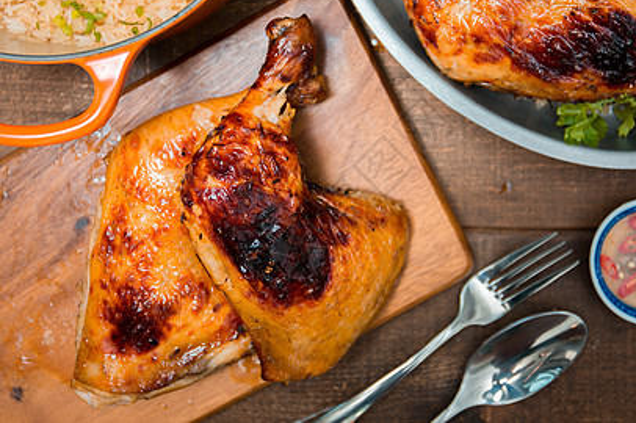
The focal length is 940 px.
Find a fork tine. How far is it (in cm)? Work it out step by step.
Pixel: (513, 257)
Edge pixels: (478, 276), (556, 232)
Apparent size = sqrt((556 - 478)^2 + (276 - 232)^2) = 90 px
Physical size ≈ 5.4 cm
Distance from the camera = focal length * physical size / apparent size = 940 * 5.4 / 90 = 56.4 cm
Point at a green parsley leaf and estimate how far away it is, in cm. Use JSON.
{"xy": [597, 124], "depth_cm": 51.3}
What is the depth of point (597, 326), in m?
0.579
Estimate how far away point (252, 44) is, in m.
0.550
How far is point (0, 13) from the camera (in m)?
0.523
